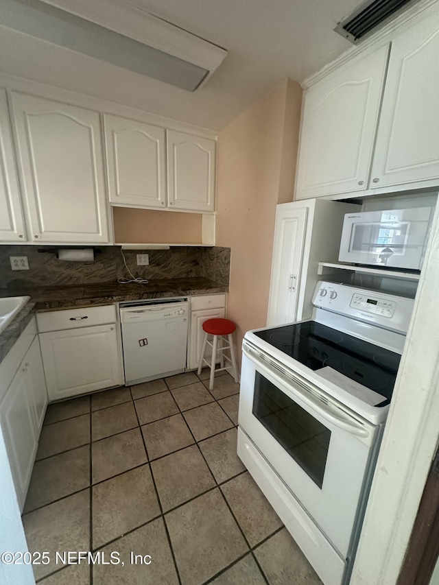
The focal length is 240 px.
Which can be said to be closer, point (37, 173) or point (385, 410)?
point (385, 410)

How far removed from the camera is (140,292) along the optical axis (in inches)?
80.1

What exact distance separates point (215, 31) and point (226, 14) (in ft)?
0.38

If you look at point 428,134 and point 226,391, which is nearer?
point 428,134

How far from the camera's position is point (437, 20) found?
0.96 m

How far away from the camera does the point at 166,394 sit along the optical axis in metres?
2.13

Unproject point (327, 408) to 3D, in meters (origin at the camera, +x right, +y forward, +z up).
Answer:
(0.41, 0.89, -0.43)

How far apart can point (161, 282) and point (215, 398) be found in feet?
4.20

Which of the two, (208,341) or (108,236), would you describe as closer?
(108,236)

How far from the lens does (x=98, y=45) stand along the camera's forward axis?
3.89ft

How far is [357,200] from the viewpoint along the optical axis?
1533 mm

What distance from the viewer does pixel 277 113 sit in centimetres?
159

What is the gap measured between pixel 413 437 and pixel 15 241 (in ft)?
7.82

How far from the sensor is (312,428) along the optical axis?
99 cm

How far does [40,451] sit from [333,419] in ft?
5.99

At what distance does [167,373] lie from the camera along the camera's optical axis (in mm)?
2350

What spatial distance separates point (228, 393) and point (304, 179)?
1846 millimetres

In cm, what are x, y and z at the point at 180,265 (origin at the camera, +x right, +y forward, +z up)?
(-45, 275, 32)

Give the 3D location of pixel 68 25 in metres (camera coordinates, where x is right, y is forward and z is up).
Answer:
(-0.69, 1.08, 1.22)

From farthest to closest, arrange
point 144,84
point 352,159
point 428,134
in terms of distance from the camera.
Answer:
point 144,84
point 352,159
point 428,134

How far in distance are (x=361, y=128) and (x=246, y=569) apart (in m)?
2.19

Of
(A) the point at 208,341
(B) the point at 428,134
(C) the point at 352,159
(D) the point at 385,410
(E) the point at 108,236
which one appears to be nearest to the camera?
(D) the point at 385,410

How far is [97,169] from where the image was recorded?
1.88 m
